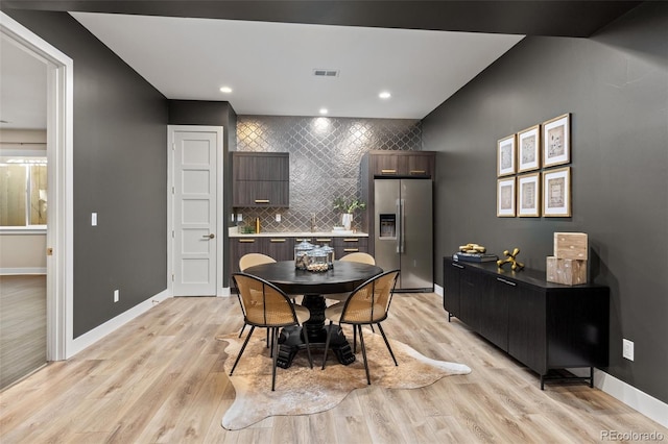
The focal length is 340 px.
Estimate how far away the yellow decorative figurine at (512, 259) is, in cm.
320.4
